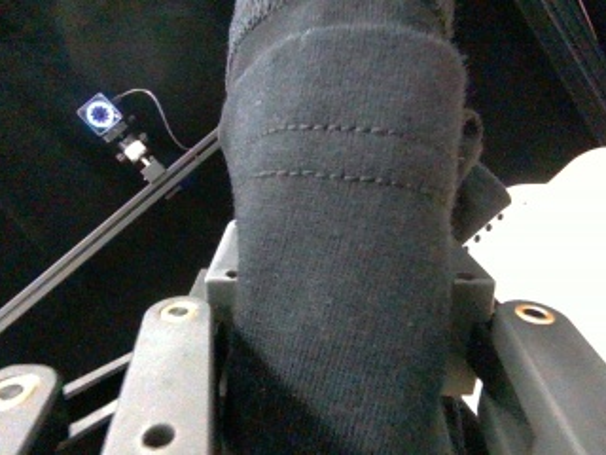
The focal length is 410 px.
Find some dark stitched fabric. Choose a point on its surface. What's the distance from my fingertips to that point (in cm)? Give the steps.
Where the fingertips would meet: at (321, 258), depth ≈ 11.2 cm
Dark stitched fabric: at (347, 236), depth ≈ 6.5 cm
Ahead = object depth - fingertip depth = 6.5 - 11.2 = -4.7 cm
Right of the fingertips ≈ 0.0 cm
Down from the fingertips ≈ -0.7 cm
Distance = sqrt(ahead^2 + right^2 + down^2) = sqrt((-4.7)^2 + 0.0^2 + (-0.7)^2) = 4.8 cm
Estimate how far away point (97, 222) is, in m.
1.024
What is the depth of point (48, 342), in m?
1.018
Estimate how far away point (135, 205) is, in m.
0.946
